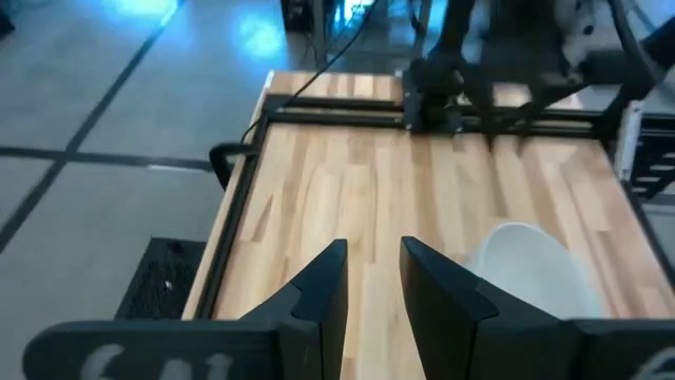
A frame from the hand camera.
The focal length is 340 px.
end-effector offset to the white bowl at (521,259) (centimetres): 21.8 right; 17.0 down; 28.2 forward
